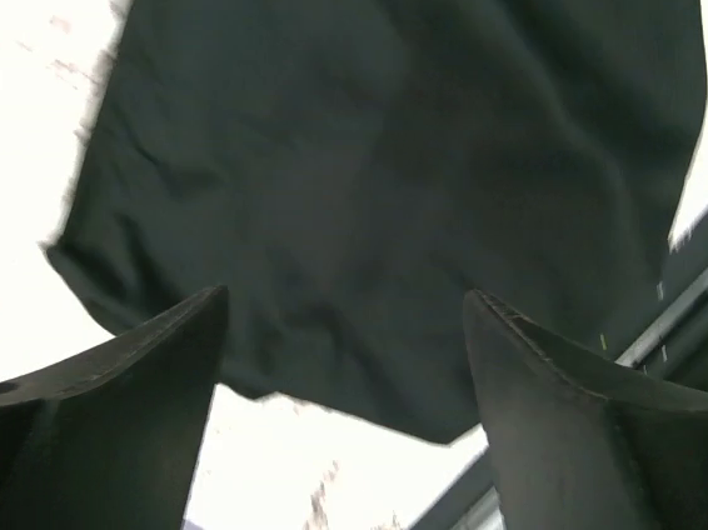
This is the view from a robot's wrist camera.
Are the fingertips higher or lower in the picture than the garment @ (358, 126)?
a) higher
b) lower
b) lower
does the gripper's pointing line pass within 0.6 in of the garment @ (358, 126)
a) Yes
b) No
b) No
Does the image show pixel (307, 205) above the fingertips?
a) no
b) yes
b) yes
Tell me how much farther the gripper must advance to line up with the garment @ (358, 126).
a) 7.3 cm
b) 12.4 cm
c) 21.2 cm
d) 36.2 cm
b) 12.4 cm
